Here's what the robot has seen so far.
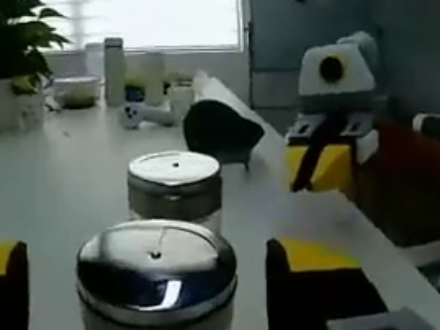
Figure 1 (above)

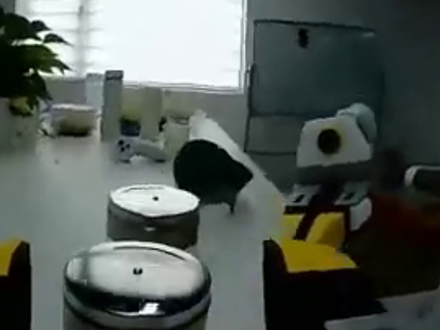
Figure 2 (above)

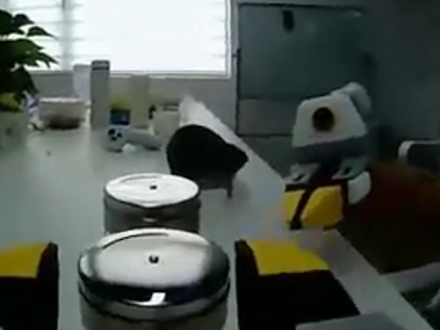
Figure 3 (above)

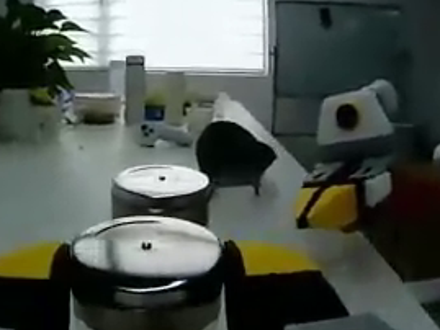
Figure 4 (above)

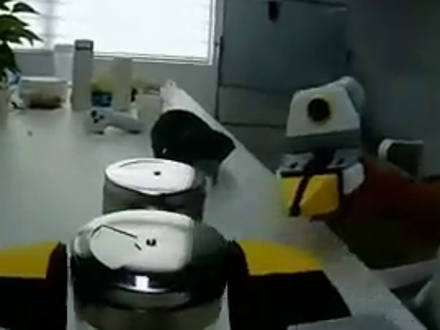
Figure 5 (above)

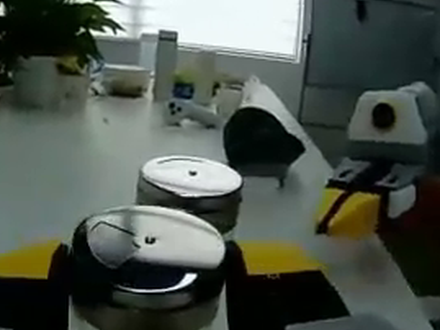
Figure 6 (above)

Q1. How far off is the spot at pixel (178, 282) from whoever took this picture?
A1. About 10.3cm from the camera.

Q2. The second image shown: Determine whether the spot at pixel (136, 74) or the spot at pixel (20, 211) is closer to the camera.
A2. The spot at pixel (20, 211) sits closer.

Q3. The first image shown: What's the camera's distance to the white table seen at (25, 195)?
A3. I'd say 42.3cm.

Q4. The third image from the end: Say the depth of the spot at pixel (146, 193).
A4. That's 16.9cm.

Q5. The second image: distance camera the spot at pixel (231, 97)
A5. Roughly 230.7cm.

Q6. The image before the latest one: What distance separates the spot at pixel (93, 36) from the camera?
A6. Roughly 215.5cm from the viewpoint.

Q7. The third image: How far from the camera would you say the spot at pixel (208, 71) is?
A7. The depth is 234.8cm.

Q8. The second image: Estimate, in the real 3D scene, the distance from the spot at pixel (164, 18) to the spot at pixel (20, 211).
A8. 210.9cm or so.

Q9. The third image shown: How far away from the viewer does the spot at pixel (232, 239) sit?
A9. About 39.7cm from the camera.

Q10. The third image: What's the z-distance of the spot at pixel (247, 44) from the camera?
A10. That's 211.6cm.

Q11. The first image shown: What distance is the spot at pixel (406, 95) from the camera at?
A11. It's roughly 231.0cm from the lens.

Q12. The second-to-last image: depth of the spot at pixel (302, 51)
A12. I'd say 219.7cm.

